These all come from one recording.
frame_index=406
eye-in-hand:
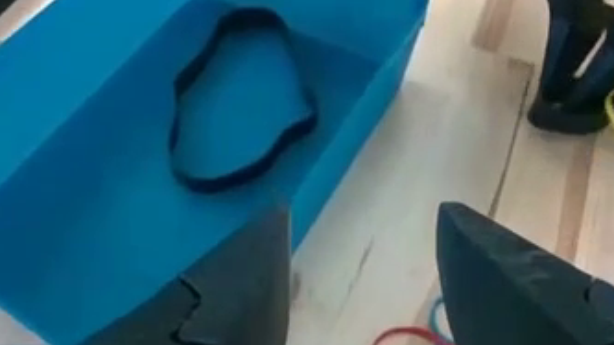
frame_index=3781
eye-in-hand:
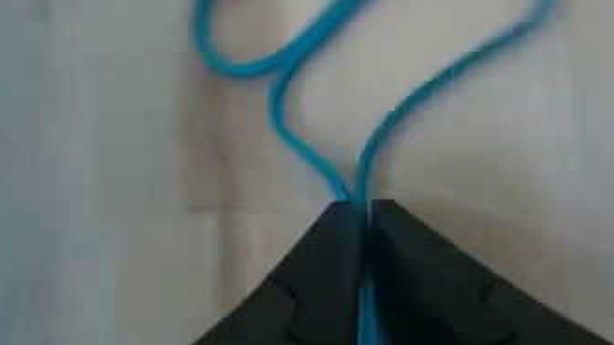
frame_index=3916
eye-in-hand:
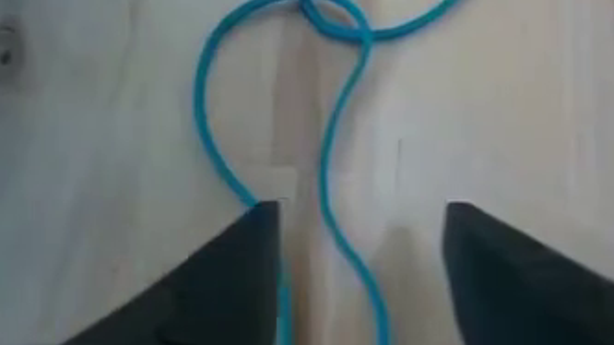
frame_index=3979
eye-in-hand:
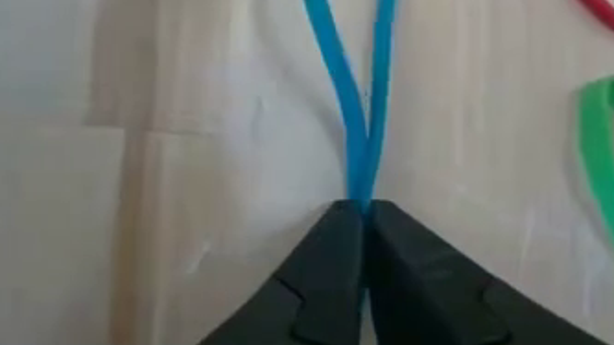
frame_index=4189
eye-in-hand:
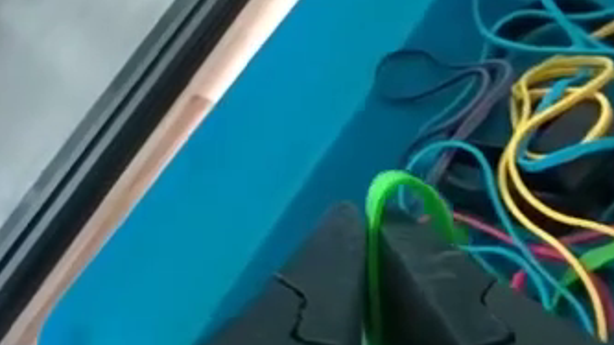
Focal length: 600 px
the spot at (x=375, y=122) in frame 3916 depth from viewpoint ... 13 cm
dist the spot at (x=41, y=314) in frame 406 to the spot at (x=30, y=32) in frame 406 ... 15 cm
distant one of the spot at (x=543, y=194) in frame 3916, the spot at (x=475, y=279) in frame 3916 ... The spot at (x=543, y=194) in frame 3916
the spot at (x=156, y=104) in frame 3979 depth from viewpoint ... 11 cm
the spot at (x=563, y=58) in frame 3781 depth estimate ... 11 cm
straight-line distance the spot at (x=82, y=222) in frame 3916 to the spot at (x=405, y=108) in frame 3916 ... 8 cm
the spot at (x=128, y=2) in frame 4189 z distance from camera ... 192 cm
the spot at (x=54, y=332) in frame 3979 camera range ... 10 cm
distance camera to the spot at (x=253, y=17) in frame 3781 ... 12 cm
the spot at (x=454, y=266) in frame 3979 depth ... 8 cm
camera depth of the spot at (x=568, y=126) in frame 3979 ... 12 cm
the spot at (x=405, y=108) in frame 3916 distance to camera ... 14 cm
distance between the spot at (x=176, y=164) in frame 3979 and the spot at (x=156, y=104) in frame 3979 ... 1 cm
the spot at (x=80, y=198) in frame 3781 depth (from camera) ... 12 cm
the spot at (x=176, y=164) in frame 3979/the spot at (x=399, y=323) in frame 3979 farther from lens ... The spot at (x=176, y=164) in frame 3979
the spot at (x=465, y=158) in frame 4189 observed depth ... 22 cm
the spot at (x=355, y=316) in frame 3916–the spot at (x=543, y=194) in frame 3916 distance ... 5 cm
